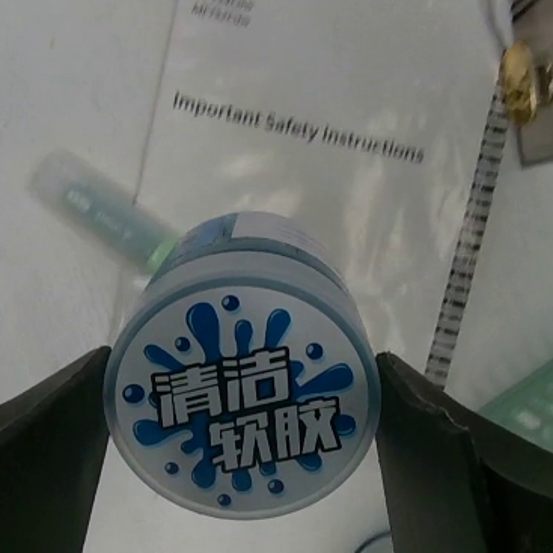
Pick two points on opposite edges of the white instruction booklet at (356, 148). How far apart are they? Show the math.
Actual span: about 16.8 cm
Edge pixels: (157, 105), (472, 174)
Apparent span = sqrt((472 - 157)^2 + (174 - 105)^2) = 322 px
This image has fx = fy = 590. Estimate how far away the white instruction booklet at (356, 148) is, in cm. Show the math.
Depth = focal length * actual span / apparent span = 590 * 16.8 / 322 = 30.8 cm
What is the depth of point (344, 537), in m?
0.336
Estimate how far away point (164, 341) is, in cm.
12.6
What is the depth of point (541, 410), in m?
0.298
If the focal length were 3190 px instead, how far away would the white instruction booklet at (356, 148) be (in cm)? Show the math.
Depth = focal length * actual span / apparent span = 3190 * 16.8 / 322 = 166.4 cm
